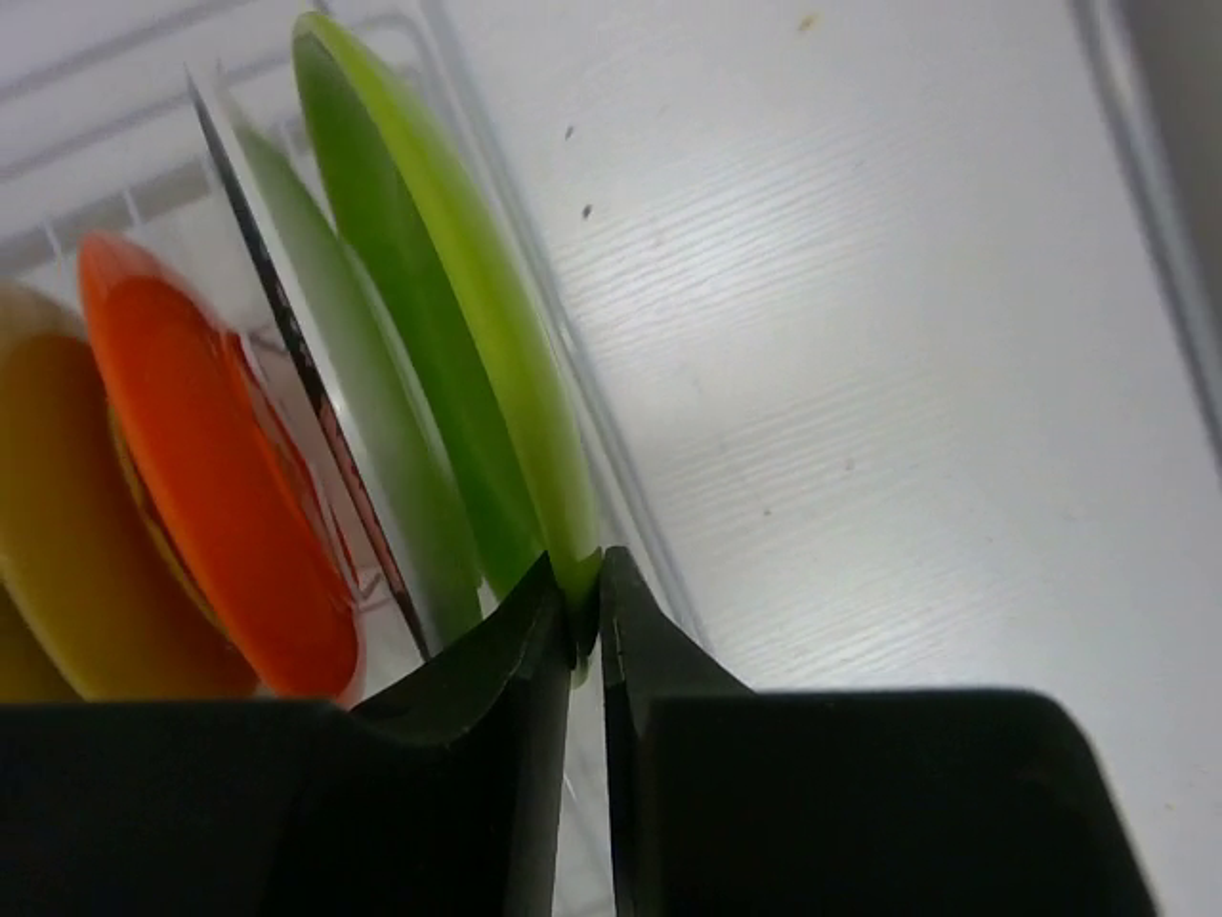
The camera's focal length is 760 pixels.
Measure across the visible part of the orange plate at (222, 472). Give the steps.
Actual size ≈ 12.3 cm
Edges: (105, 235), (335, 696)
Size in pixels = √((335 − 105)² + (696 − 235)²) = 515 px
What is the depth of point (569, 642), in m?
0.110
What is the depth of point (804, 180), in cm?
28.8
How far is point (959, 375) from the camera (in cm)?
29.7
